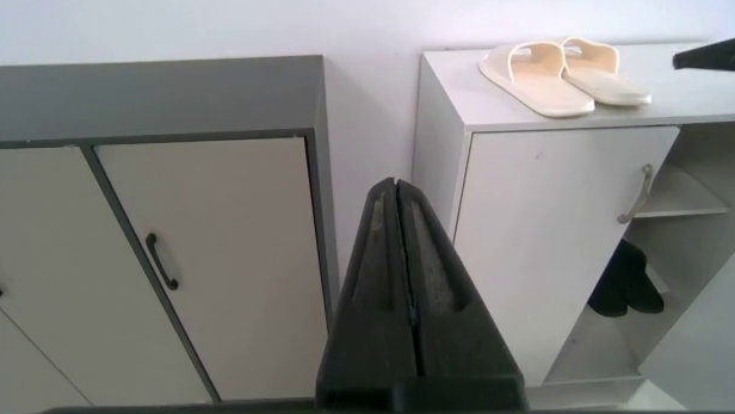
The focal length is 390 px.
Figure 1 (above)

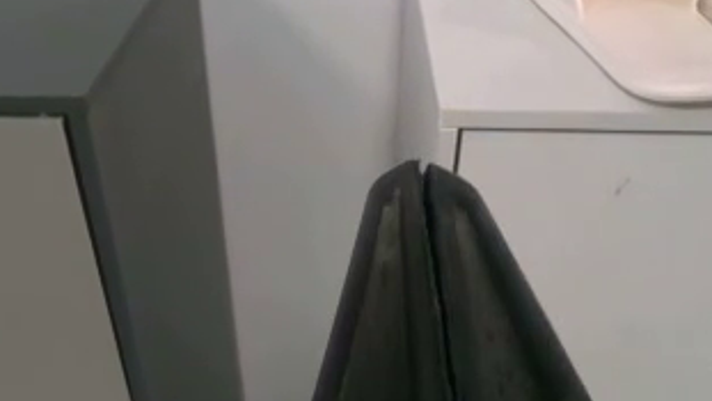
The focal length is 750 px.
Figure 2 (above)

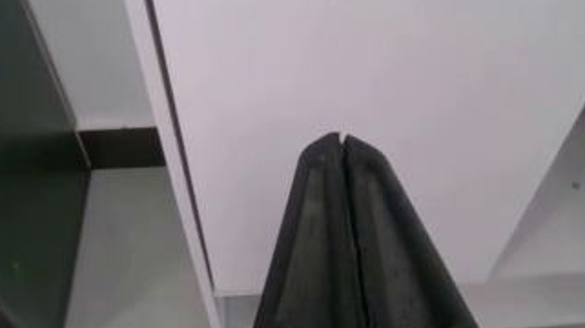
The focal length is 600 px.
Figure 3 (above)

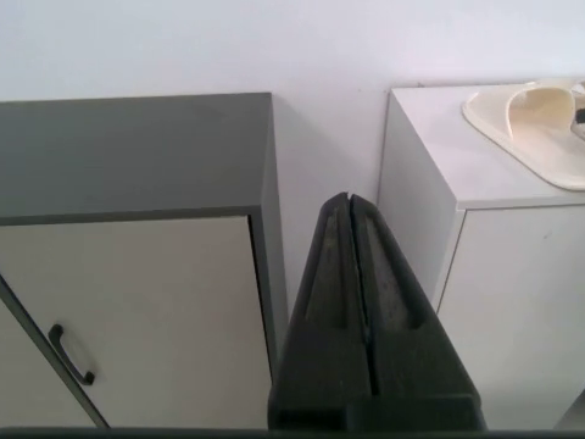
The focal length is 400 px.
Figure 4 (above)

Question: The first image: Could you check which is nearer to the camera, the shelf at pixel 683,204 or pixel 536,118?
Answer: pixel 536,118

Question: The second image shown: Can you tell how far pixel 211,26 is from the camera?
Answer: 66.3 centimetres

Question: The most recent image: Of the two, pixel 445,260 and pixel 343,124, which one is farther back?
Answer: pixel 343,124

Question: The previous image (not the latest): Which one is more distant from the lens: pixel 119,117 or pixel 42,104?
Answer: pixel 119,117

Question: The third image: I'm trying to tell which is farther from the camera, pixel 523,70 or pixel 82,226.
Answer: pixel 82,226

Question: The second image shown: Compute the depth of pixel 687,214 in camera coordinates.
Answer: 41.1 centimetres

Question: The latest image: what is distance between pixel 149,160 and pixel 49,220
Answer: 11.3 centimetres

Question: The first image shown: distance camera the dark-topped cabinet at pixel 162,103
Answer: 51.5 centimetres

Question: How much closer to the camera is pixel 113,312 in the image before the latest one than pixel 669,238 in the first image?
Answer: 14.0 centimetres

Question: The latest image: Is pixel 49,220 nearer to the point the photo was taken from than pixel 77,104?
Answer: yes

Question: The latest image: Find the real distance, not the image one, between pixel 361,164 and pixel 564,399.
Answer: 50.8 centimetres

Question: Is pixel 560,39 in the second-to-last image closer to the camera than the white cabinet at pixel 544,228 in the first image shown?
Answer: yes

